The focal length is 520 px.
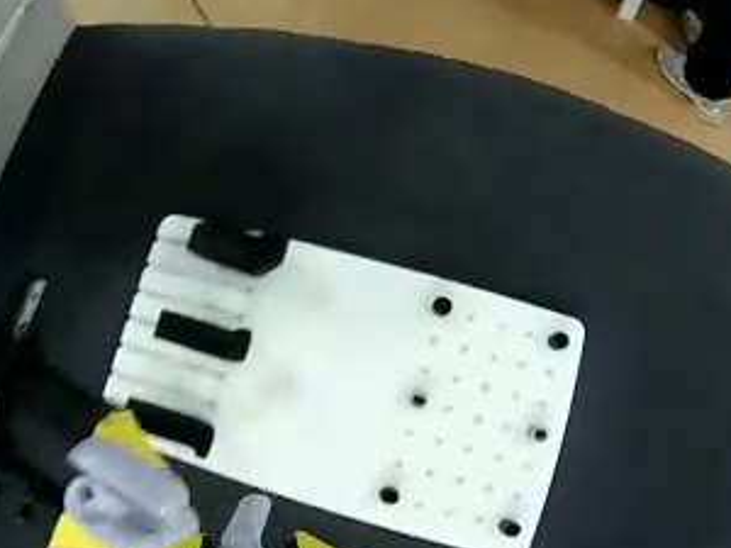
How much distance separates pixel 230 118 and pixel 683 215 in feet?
1.181

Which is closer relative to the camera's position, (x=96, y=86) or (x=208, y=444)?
(x=208, y=444)

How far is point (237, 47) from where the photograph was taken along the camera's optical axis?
1.314 ft

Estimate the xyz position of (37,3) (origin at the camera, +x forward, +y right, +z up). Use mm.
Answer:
(349, -272, 260)

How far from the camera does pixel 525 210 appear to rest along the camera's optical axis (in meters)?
0.349

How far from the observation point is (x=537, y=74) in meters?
1.314

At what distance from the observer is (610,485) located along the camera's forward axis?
0.294 metres

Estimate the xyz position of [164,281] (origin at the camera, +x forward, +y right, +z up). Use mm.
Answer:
(329, -134, -3)

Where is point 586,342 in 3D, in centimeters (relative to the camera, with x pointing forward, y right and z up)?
(32.2, 14.9, -4.0)

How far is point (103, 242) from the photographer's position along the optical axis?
1.141 feet

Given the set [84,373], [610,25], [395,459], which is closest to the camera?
[395,459]

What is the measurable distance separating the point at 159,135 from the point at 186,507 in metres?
0.311

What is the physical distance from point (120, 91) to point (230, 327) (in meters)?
0.242

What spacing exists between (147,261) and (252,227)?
3.11 inches

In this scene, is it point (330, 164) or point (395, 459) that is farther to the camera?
point (330, 164)

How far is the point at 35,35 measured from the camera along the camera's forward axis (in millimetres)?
363

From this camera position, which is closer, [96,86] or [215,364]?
[215,364]

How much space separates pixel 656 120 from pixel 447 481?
1.402m

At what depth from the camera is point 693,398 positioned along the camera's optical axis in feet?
1.020

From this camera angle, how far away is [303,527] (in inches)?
11.34

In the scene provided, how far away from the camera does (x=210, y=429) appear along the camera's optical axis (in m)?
0.280

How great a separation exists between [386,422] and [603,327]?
162 millimetres

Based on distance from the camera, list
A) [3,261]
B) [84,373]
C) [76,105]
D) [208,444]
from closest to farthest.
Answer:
[208,444], [84,373], [3,261], [76,105]
